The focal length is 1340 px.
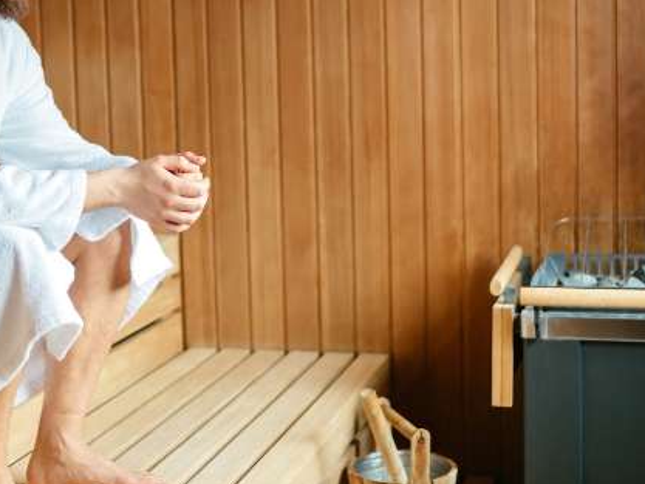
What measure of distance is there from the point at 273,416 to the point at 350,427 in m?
0.23

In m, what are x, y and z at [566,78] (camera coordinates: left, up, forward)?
(-0.62, 0.41, 3.38)

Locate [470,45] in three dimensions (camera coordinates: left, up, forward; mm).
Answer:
(-382, 505, 3430)

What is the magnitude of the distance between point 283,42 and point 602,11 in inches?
32.7

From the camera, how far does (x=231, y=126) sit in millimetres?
3618

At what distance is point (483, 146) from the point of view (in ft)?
11.3

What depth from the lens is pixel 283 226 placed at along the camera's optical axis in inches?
143

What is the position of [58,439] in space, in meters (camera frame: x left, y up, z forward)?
(0.49, -0.36, 2.48)

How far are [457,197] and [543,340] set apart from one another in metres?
0.67

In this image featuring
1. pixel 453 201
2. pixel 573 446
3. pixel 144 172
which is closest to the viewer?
pixel 144 172

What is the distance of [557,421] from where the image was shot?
296 centimetres

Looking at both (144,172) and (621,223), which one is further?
(621,223)

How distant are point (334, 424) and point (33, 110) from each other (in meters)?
0.97

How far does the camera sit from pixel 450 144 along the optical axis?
11.4 ft

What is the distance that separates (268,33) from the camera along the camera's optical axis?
3.55 meters

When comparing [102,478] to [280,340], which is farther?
[280,340]

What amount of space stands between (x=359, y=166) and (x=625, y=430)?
102 cm

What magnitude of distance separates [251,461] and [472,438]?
3.30ft

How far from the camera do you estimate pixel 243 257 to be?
3680 mm

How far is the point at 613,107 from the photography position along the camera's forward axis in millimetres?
3361

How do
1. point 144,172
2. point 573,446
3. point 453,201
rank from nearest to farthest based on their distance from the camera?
point 144,172 < point 573,446 < point 453,201

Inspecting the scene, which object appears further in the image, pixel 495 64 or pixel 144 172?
pixel 495 64

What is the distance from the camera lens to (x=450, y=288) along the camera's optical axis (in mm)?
3544
